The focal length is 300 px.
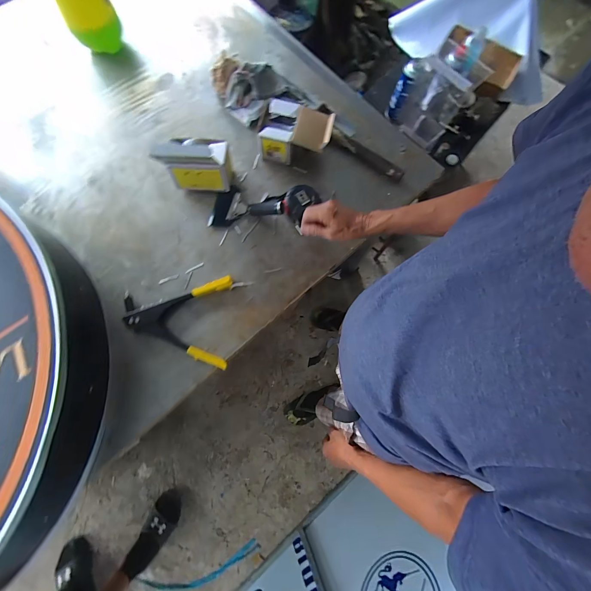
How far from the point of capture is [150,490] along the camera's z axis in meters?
1.194

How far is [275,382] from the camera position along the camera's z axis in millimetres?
1329

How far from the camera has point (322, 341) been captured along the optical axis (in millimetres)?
1412

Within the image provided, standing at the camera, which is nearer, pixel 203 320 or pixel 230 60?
pixel 203 320

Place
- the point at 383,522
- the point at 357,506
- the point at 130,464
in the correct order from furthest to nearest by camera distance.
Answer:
the point at 130,464, the point at 357,506, the point at 383,522

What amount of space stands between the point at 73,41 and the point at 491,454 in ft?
3.988

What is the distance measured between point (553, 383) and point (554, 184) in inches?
5.20

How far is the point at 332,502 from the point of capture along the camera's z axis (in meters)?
1.170

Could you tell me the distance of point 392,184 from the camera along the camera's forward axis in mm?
759

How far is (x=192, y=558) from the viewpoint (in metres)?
1.158

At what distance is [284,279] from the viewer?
0.685 m

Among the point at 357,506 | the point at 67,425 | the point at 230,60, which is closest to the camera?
the point at 67,425

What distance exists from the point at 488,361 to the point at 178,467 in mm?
1396

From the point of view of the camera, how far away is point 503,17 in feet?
3.425

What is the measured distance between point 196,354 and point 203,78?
2.477 ft

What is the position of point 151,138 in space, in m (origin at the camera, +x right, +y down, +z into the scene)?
(-0.378, -0.413, 0.776)

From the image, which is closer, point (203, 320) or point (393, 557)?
point (203, 320)

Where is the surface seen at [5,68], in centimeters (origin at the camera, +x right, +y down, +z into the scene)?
(-78.8, -61.6, 80.3)

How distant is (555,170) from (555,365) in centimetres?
13.7

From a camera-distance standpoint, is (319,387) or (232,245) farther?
(319,387)

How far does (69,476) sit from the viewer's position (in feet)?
2.021

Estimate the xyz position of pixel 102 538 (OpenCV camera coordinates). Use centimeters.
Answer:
(-76.0, 95.6, 116.1)

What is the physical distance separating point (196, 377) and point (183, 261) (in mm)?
264
